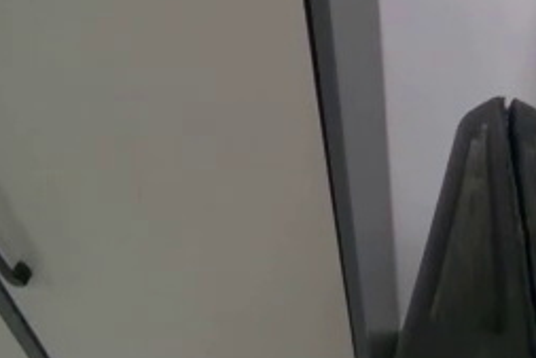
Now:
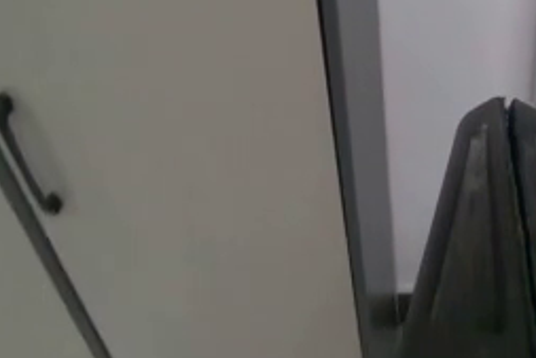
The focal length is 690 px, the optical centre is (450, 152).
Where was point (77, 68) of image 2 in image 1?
[41, 132]
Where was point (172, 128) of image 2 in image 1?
[151, 194]
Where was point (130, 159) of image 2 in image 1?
[104, 227]
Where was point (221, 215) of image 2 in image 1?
[208, 283]
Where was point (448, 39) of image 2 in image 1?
[457, 71]
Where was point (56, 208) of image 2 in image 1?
[24, 278]
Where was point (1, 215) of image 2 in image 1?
out of view
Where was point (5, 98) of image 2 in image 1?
out of view
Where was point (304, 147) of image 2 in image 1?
[299, 213]
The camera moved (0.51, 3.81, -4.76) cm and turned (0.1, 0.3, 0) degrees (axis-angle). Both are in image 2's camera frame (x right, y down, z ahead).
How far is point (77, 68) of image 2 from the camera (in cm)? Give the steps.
In image 1: (41, 132)
Lens distortion: small
Corrected for the turn = (41, 132) rotated by (-0.1, -0.3, 0) degrees = (36, 133)
Disparity in y = 133 − 68 = 65 px
Pixels from centre = 133 − 152 = -19 px
Depth = (focal length × move down − pixels from centre × move ahead) / disparity = (690 × 3.81 − (-19) × (-4.76)) / 65 = (2628.9 − 90.44) / 65 = 2538.46 / 65 = 39.1 cm
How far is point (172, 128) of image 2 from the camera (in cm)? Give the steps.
In image 1: (151, 194)
Lens distortion: small
Corrected for the turn = (151, 194) rotated by (-0.1, -0.3, 0) degrees = (147, 195)
Disparity in y = 195 − 128 = 67 px
Pixels from centre = 195 − 152 = 43 px
Depth = (focal length × move down − pixels from centre × move ahead) / disparity = (690 × 3.81 − 43 × (-4.76)) / 67 = (2628.9 − (-204.68)) / 67 = 2833.58 / 67 = 42.3 cm
